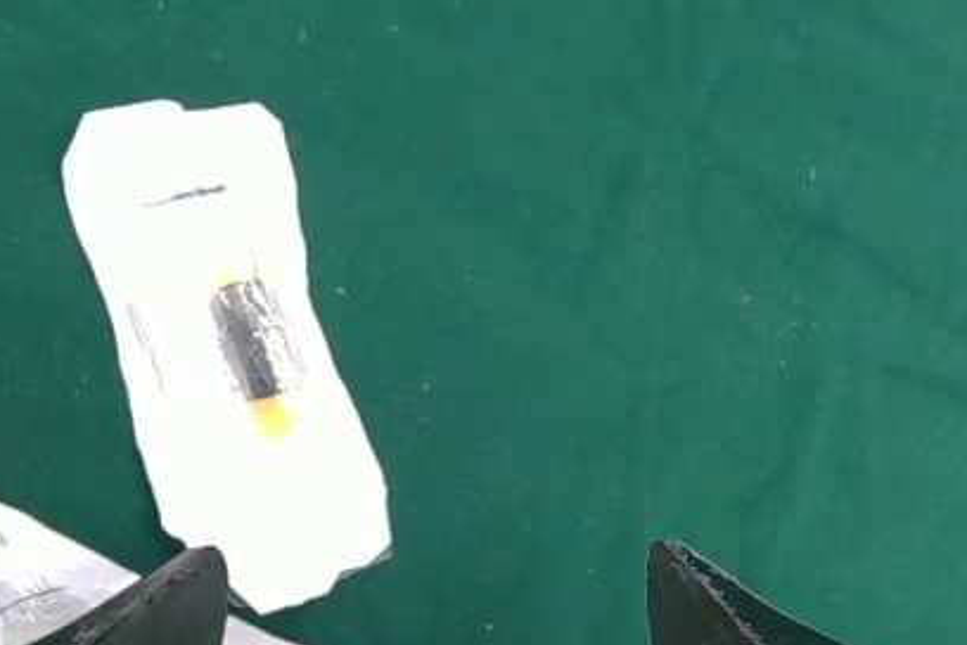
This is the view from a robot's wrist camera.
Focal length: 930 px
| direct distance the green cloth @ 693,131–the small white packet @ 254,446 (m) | 0.180 |
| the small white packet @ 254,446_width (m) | 0.045 |
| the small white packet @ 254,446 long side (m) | 0.115 |
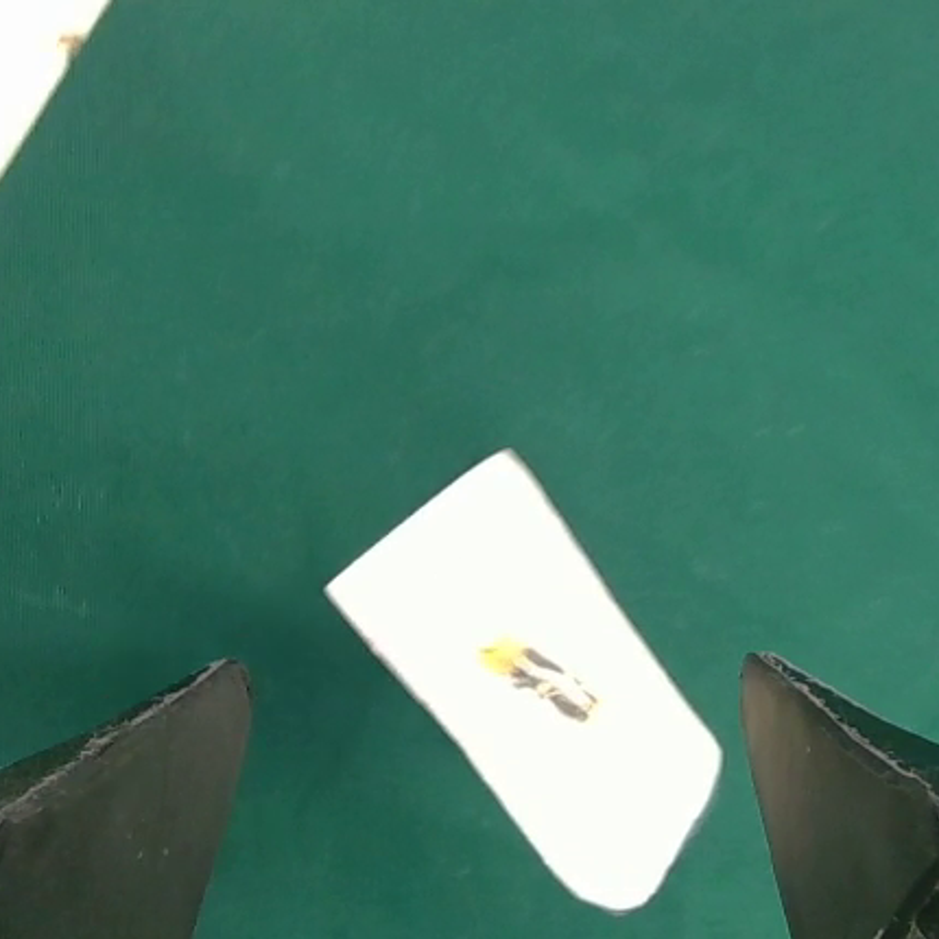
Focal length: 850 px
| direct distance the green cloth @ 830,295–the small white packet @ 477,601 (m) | 0.145 |
